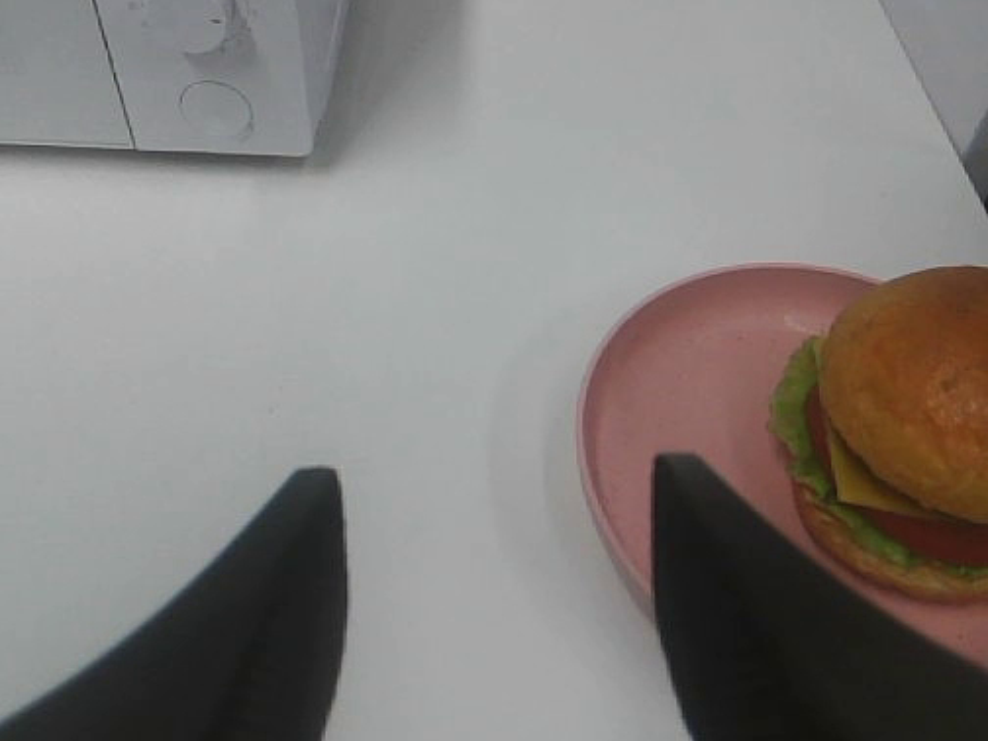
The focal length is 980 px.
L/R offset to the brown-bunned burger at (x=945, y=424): right 15.3 cm
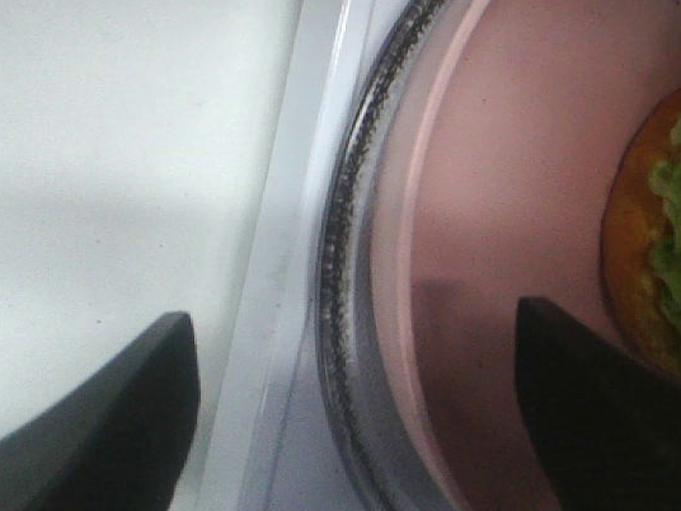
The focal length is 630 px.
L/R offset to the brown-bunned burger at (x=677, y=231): right 8.4 cm
